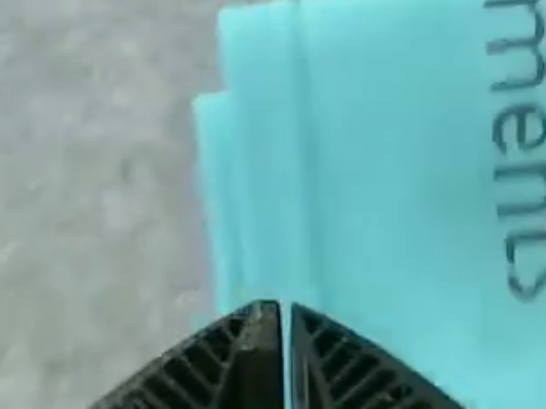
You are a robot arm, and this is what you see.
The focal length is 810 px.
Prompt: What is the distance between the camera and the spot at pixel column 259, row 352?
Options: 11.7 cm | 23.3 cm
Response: 11.7 cm

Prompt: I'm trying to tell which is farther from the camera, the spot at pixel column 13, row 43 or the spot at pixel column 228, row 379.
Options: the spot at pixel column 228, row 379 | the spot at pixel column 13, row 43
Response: the spot at pixel column 13, row 43

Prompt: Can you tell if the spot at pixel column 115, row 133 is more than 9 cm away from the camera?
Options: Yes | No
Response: Yes

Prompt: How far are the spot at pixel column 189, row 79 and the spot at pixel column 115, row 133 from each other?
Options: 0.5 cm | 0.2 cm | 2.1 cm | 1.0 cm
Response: 2.1 cm

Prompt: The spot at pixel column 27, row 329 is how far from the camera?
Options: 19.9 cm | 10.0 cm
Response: 19.9 cm

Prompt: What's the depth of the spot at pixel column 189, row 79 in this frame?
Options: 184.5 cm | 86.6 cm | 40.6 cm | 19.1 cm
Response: 19.1 cm

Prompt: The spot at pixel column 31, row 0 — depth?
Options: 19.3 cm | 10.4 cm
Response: 19.3 cm

